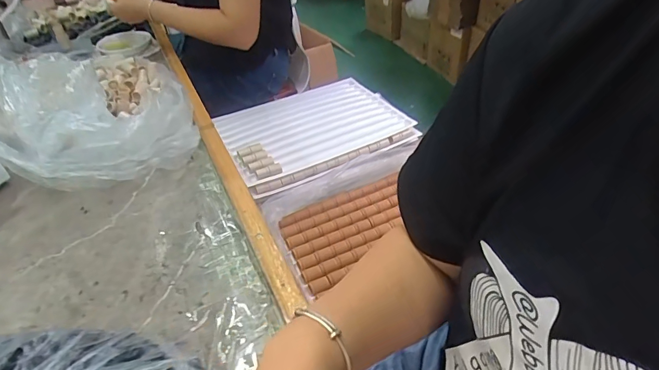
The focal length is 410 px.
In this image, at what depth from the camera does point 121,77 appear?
87.2 centimetres

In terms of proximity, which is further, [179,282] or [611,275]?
[179,282]

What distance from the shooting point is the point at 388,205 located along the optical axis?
2.895 ft

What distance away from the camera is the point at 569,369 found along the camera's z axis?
8.41 inches

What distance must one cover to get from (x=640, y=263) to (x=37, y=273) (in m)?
0.624

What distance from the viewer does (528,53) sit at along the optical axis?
0.700 feet

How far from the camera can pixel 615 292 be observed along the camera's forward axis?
181 mm

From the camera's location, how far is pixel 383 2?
2.721m

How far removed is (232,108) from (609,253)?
108.9 cm

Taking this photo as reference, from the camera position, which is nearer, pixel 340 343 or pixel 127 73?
pixel 340 343

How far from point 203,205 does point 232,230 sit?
8.0cm

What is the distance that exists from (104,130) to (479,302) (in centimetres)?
53.5

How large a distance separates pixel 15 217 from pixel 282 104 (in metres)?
0.691

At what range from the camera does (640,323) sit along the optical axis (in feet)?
0.569

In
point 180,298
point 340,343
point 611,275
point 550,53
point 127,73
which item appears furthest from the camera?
point 127,73

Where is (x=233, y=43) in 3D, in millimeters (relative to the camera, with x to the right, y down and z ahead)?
(-280, -416, 1209)

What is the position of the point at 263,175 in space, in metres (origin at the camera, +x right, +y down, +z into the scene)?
(-0.144, -0.021, 0.904)

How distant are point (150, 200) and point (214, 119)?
1.730 feet

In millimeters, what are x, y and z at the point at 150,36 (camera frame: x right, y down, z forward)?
(-492, -410, 1134)

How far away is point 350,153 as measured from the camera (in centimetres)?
97.5

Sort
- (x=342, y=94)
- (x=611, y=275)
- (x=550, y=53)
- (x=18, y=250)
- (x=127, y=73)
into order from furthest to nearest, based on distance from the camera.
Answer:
(x=342, y=94) → (x=127, y=73) → (x=18, y=250) → (x=550, y=53) → (x=611, y=275)

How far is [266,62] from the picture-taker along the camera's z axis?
3.856 ft

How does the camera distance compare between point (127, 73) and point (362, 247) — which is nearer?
point (362, 247)
